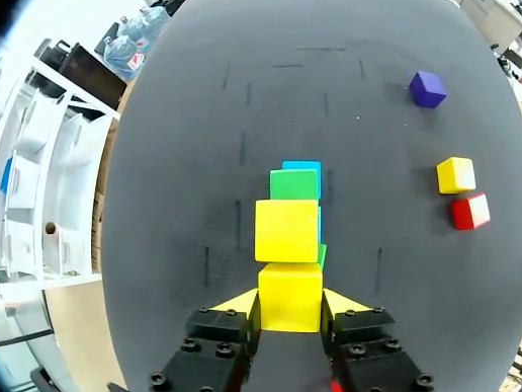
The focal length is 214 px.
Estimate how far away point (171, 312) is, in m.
0.19
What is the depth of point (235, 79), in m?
0.21
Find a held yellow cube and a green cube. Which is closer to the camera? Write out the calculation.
Held yellow cube: pixel (290, 296), depth ≈ 9.8 cm
Green cube: pixel (294, 181), depth ≈ 13.4 cm
Comparison: 9.8 < 13.4
Answer: held yellow cube
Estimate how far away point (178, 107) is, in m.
0.22
